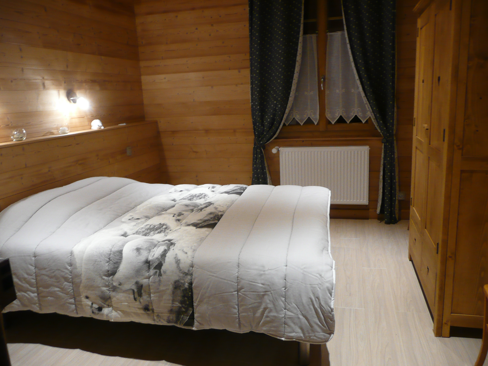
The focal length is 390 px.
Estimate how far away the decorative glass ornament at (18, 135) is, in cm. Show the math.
Edges: (10, 136), (26, 136)
True size ≈ 11.0 cm
Size in the image = 26 − 10 = 16 px
Distance from the camera = focal length × true size ÷ size in the image = 390 × 11.0 ÷ 16 = 268.1 cm
